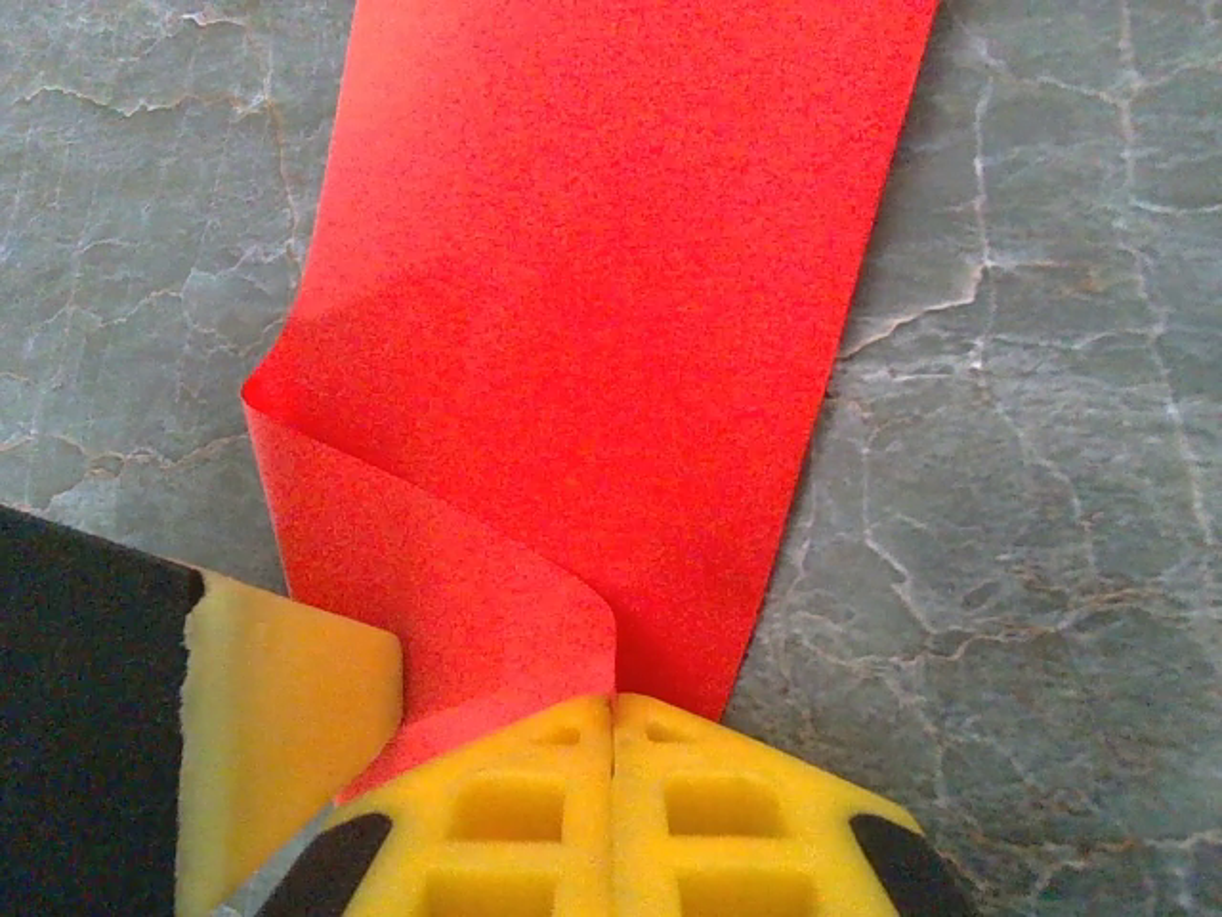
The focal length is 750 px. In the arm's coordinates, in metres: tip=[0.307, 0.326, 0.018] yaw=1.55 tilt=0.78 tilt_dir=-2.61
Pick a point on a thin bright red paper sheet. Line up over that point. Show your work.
Thin bright red paper sheet: at (531, 402)
Going straight down, the gripper lands at: (629, 730)
Gap right in the picture: about -0.014 m
Gap up in the picture: about 0.044 m
Picture right, in the arm's axes = (cos(yaw), sin(yaw)) = (cos(1.55), sin(1.55)) = (0.021, 1.000)
Picture up, in the arm's axes = (-sin(yaw), cos(yaw)) = (-1.000, 0.021)
Move = gap right * picture right + gap up * picture up = -0.014 * (0.021, 1.000) + 0.044 * (-1.000, 0.021) = (-0.044, -0.013) m
New position = tip + move = (0.307, 0.326) + (-0.044, -0.013) = (0.263, 0.313) m
Distance to move = sqrt((-0.044)^2 + (-0.013)^2) = 0.046 m
Lined up before the move (within 0.02 m)? 0.046 >= 0.02, so no
